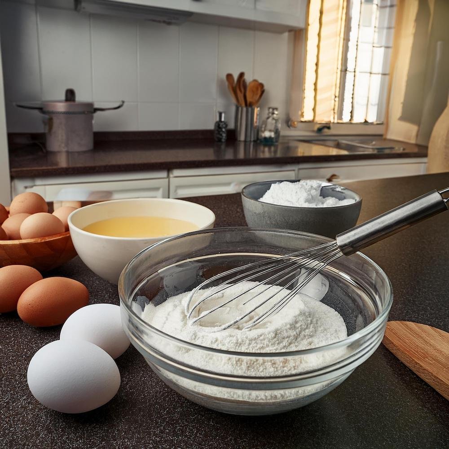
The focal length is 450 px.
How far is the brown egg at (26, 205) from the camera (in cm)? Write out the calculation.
Opposite edges: (9, 208), (48, 206)
Real span ~ 6.0 cm
Span in the image = sqrt((48 - 9)**2 + (208 - 206)**2) = 39 px
Distance from the camera = focal length * real span / span in the image = 450 * 6.0 / 39 = 69.2 cm
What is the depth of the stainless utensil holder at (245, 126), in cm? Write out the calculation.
Opposite edges: (247, 106), (247, 142)
Real span ~ 18.9 cm
Span in the image = 142 - 106 = 36 px
Distance from the camera = focal length * real span / span in the image = 450 * 18.9 / 36 = 236.2 cm
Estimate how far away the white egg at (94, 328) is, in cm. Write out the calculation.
Opposite edges: (59, 338), (128, 338)
Real span ~ 6.6 cm
Span in the image = 128 - 59 = 69 px
Distance from the camera = focal length * real span / span in the image = 450 * 6.6 / 69 = 43.0 cm
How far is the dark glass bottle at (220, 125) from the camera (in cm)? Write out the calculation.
Opposite edges: (221, 111), (219, 143)
Real span ~ 16.6 cm
Span in the image = sqrt((221 - 219)**2 + (143 - 111)**2) = 32 px
Distance from the camera = focal length * real span / span in the image = 450 * 16.6 / 32 = 233.4 cm
